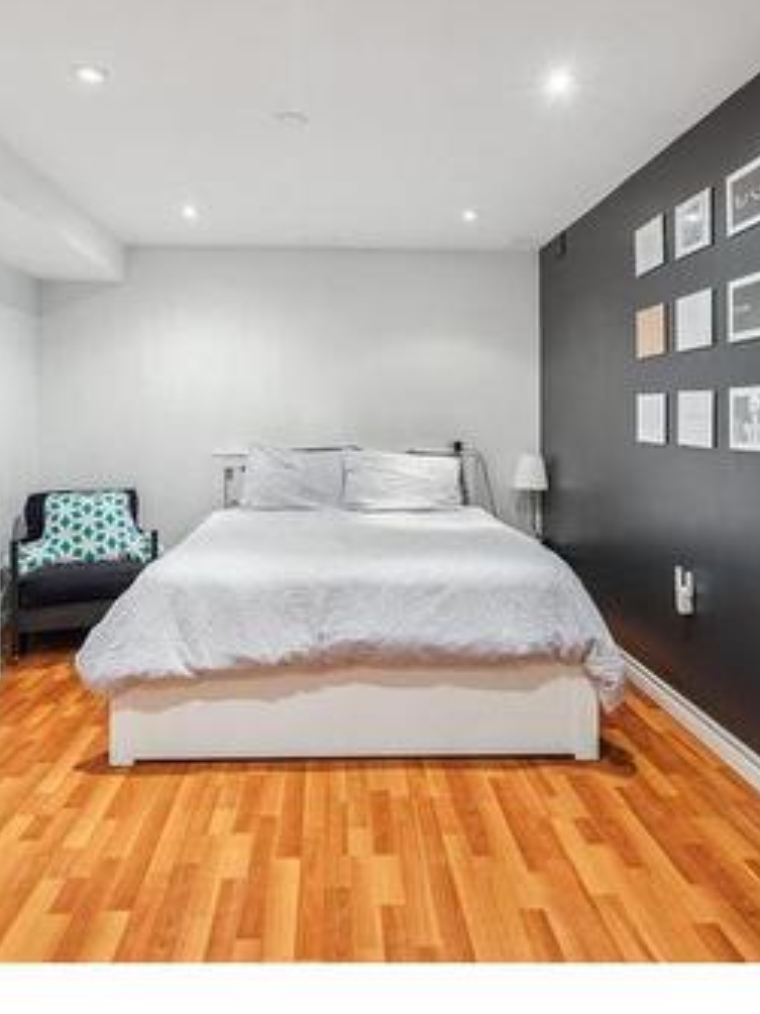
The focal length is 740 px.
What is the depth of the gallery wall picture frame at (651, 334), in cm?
314.6
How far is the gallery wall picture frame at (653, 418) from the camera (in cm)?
315.6
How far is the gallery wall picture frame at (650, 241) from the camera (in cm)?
315.6
